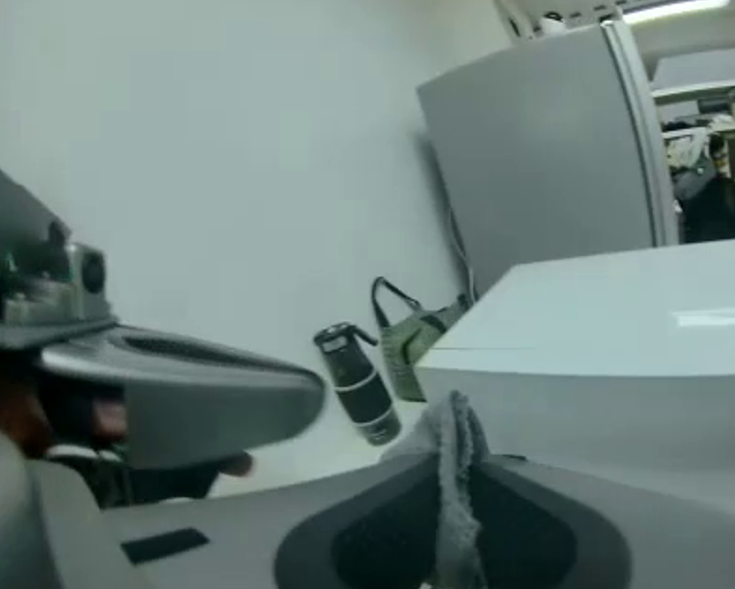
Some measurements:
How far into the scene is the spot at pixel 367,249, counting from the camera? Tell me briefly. The camera sees the spot at pixel 367,249 at a depth of 28 inches.
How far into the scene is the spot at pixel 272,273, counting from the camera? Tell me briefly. The camera sees the spot at pixel 272,273 at a depth of 22 inches.
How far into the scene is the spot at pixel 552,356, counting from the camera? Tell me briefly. The camera sees the spot at pixel 552,356 at a depth of 8 inches.
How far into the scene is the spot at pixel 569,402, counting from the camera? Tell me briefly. The camera sees the spot at pixel 569,402 at a depth of 7 inches.
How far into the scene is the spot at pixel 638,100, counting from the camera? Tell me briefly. The camera sees the spot at pixel 638,100 at a depth of 14 inches.
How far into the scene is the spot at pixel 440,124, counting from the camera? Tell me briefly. The camera sees the spot at pixel 440,124 at a depth of 27 inches.
